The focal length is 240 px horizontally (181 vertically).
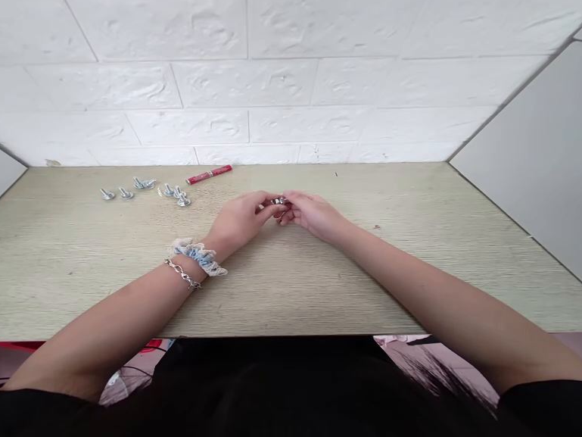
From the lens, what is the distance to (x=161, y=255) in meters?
0.307

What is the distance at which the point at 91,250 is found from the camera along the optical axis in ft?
0.980

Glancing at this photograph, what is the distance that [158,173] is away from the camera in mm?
452

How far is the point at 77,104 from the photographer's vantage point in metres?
0.343

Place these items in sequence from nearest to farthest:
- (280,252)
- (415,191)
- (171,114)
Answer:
(280,252) < (171,114) < (415,191)

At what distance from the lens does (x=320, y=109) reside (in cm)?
42.3

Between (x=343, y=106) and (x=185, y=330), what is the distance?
18.84 inches

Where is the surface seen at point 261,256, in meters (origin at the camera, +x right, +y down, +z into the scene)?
(-0.042, 0.071, 0.324)

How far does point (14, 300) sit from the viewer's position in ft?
0.772

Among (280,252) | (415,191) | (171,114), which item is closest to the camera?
(280,252)

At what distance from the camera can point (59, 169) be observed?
1.416 ft

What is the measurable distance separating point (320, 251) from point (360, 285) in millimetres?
75

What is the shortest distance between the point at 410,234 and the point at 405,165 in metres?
0.244

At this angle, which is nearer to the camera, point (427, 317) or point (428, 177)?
point (427, 317)

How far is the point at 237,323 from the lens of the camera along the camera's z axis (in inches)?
9.88

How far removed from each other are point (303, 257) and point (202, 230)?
0.159 m

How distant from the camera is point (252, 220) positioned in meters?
0.296

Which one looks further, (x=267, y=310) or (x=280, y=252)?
(x=280, y=252)

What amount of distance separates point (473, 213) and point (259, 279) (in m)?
0.382

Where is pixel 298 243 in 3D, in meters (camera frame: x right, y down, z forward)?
(0.010, 0.050, 0.353)

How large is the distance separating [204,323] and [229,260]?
0.343 feet

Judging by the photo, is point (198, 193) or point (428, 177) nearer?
point (198, 193)

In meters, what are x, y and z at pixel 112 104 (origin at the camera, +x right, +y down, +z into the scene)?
(-0.279, -0.235, 0.355)
